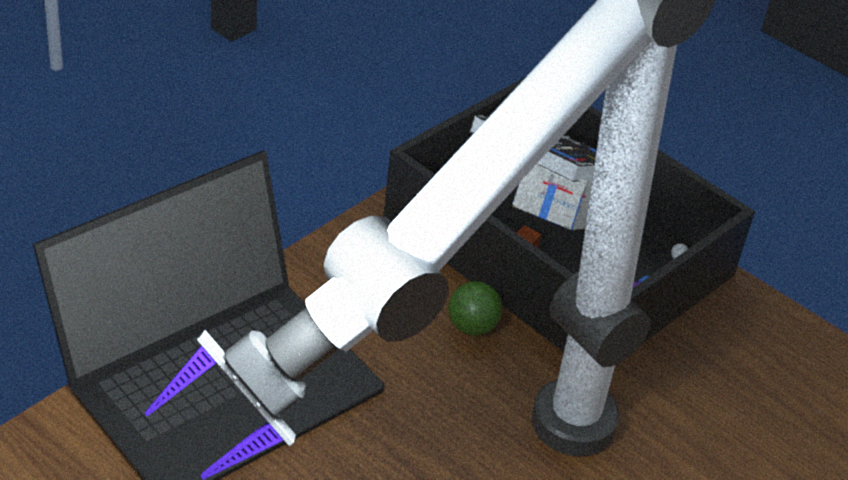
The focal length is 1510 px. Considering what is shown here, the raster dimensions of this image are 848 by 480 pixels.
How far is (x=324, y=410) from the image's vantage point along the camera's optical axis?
6.039 feet

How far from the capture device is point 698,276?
200.9cm

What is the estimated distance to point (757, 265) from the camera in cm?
329.4

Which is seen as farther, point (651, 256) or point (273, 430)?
point (651, 256)

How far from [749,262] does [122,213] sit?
1845 millimetres

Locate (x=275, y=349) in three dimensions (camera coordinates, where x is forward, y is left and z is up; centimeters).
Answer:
(137.6, 13.5, -10.0)

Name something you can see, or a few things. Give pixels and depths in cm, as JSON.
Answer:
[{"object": "ball", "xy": [475, 308], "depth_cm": 192.8}]

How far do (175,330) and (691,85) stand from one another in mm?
2171

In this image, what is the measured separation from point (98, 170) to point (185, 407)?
159.7 cm

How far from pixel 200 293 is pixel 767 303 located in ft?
2.539

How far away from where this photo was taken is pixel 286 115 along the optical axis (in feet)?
11.571

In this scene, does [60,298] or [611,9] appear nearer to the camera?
[611,9]

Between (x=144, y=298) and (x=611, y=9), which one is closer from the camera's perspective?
(x=611, y=9)

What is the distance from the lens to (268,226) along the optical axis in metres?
1.942

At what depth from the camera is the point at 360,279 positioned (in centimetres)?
134.6

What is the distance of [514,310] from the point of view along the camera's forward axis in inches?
79.02

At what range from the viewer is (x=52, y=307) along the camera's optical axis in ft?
5.833

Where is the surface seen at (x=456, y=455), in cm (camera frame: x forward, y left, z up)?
(182.4, -3.9, -26.1)
